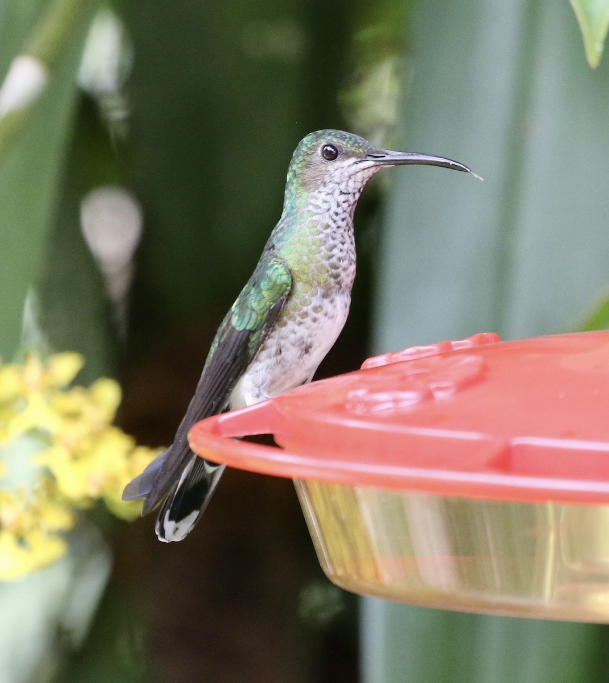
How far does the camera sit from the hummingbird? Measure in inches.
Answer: 9.1 in
